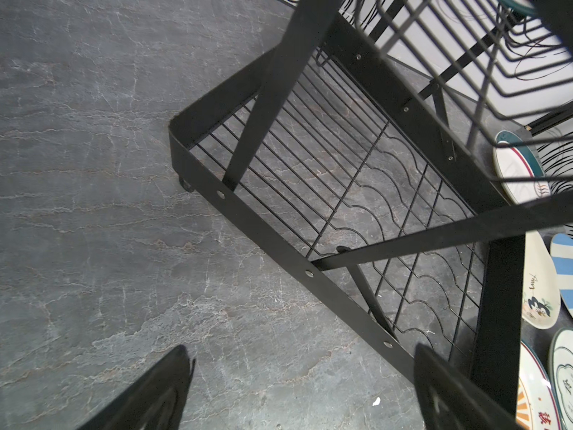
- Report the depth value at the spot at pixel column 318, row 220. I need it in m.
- 0.287 m from the camera.
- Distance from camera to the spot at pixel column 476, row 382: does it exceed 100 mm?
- yes
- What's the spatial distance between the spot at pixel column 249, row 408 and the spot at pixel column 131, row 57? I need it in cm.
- Best guess: 33.9 cm.
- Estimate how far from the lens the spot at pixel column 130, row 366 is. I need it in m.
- 0.191 m or so.
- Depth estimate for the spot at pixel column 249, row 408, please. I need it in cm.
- The spot at pixel column 249, row 408 sits about 20.9 cm away.
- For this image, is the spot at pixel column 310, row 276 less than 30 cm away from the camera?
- yes
